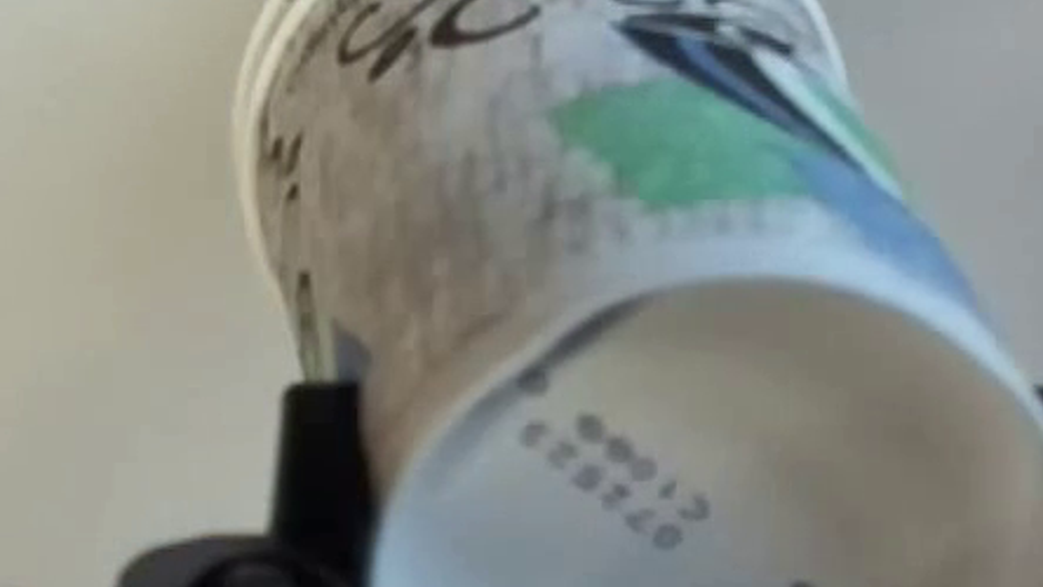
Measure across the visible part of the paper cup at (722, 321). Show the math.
Actual size ≈ 5.3 cm
Edge pixels: (384, 513), (912, 215)
Size in pixels = √((912 - 384)² + (513 - 215)²) = 606 px
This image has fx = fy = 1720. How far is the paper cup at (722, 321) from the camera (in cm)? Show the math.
Depth = focal length · actual size / size in pixels = 1720 · 5.3 / 606 = 15.0 cm
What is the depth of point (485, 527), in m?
0.148
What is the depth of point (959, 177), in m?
0.446
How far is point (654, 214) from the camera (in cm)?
14.4
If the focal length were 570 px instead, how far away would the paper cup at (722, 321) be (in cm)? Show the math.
Depth = focal length · actual size / size in pixels = 570 · 5.3 / 606 = 5.0 cm
